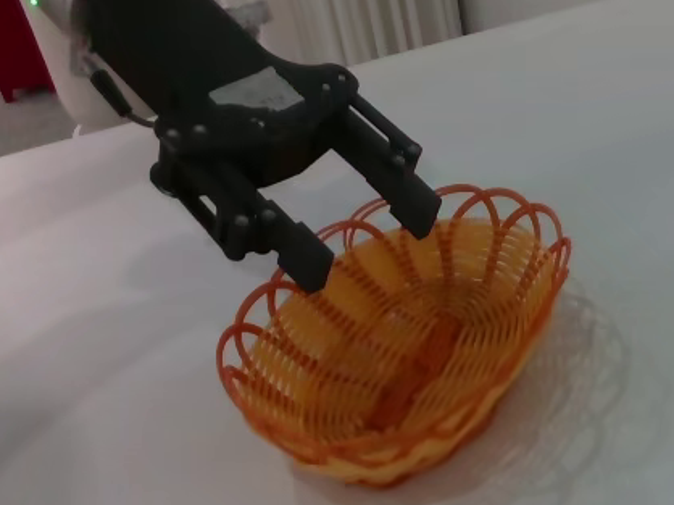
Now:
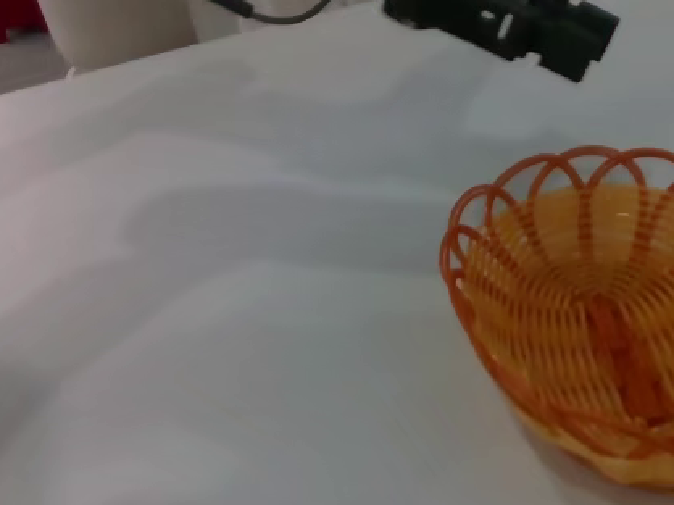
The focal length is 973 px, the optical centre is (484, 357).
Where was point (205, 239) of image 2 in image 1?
[219, 284]
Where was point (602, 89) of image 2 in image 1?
[596, 139]
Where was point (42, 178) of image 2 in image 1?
[62, 228]
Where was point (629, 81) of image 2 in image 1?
[622, 132]
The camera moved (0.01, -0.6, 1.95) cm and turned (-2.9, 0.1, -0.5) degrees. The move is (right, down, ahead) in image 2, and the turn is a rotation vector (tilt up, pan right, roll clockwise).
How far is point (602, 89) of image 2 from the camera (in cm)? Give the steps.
In image 1: (596, 139)
Lens distortion: small
With the camera's turn undone = (596, 139) rotated by (2.9, -0.1, 0.5) degrees = (598, 88)
Shift in x = 598 - 602 = -4 px, too small to triangulate
Depth by eye ≈ 55.9 cm
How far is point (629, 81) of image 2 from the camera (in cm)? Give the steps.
In image 1: (622, 132)
Lens distortion: small
With the camera's turn undone = (622, 132) rotated by (2.9, -0.1, 0.5) degrees = (624, 81)
Shift in x = 624 - 629 = -5 px, too small to triangulate
Depth by eye ≈ 56.2 cm
